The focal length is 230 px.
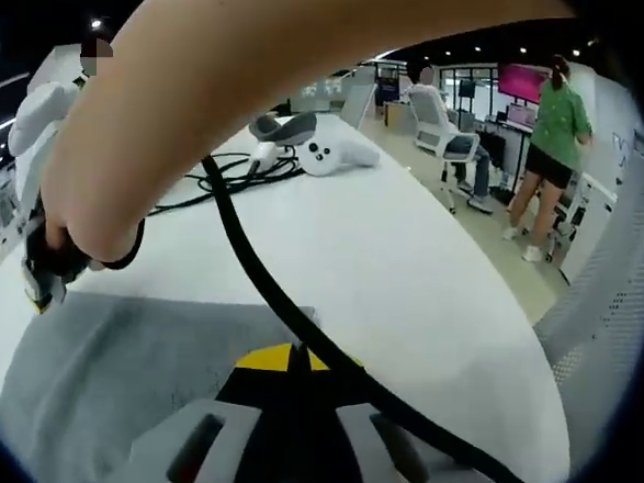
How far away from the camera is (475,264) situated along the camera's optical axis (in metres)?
0.177

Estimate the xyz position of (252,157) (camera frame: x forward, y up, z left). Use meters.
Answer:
(0.362, 0.142, 0.115)

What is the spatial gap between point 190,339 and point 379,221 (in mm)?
203

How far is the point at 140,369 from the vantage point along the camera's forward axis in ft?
0.324

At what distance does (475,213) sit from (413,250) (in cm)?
210.7

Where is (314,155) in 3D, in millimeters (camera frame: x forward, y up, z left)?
(343, 133, 11)

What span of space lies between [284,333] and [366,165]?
326 mm

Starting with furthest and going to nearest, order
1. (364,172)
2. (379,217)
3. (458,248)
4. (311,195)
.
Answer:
(364,172) → (311,195) → (379,217) → (458,248)

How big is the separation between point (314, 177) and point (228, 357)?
29.2cm

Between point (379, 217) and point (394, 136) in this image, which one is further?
point (394, 136)

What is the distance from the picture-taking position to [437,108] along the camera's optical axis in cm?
144.9

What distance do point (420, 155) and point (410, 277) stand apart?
3.484 meters

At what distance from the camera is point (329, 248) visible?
0.204 meters

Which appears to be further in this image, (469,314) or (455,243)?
(455,243)

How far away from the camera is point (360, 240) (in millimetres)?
212

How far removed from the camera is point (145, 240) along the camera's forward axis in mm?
224

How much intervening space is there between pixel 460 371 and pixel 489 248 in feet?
5.755

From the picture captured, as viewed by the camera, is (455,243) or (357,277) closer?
(357,277)

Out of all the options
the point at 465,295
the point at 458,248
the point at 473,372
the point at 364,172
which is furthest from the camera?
the point at 364,172

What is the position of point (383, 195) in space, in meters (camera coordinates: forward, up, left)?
(0.288, 0.058, -0.079)

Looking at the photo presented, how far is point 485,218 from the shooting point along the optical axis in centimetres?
172.4

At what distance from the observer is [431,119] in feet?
5.136

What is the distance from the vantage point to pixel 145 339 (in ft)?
0.388
